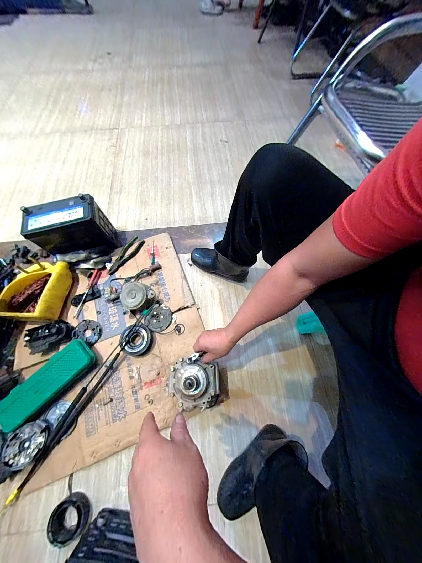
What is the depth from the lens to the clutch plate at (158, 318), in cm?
68.7
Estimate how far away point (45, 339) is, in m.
0.603
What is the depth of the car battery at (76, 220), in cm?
73.1
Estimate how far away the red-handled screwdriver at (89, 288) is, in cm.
72.5
